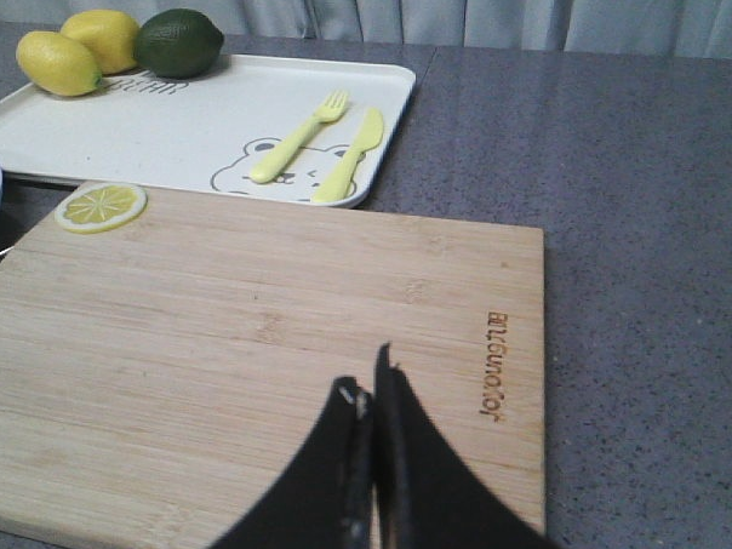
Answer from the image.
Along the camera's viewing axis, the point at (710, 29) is 625 mm out.
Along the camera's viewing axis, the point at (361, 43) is 701 mm out.
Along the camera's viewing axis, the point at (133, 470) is 256 mm out.
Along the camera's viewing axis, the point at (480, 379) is 288 mm out.
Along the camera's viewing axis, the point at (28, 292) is 345 mm out.
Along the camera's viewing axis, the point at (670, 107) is 548 mm out.
